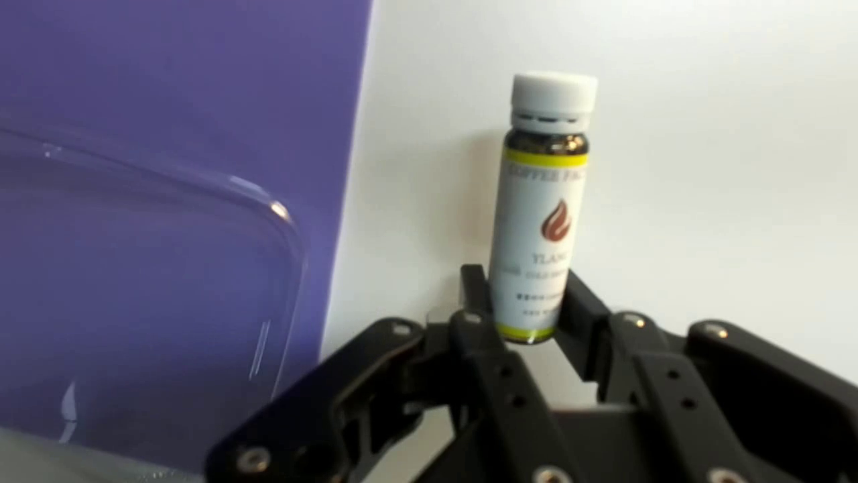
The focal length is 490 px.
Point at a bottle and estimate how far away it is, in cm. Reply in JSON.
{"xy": [546, 146], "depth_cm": 13.3}
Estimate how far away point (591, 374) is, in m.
0.139
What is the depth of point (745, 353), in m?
0.112
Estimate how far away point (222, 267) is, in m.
0.195
